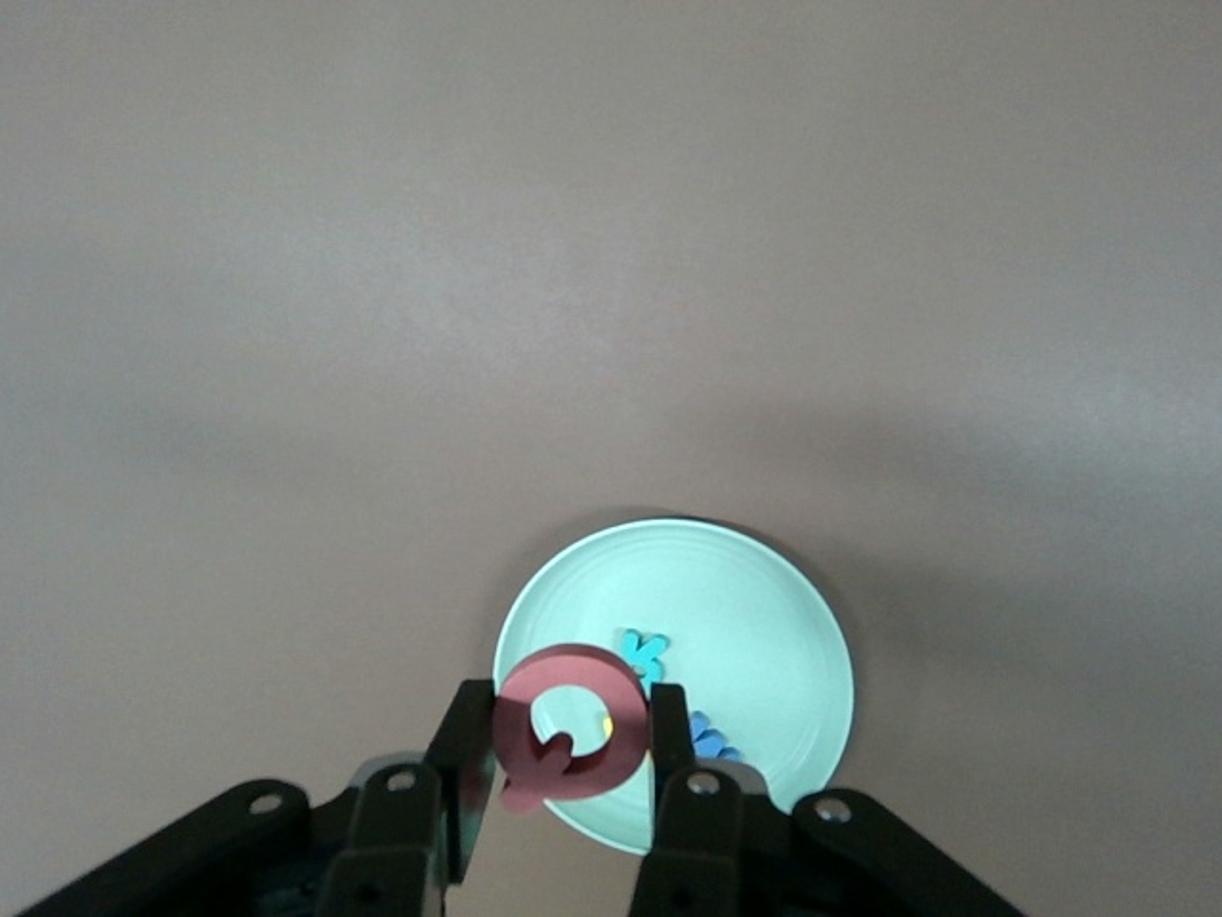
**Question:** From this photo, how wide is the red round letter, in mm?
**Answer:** 32 mm

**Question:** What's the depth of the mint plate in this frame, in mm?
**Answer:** 417 mm

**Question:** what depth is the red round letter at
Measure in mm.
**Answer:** 151 mm

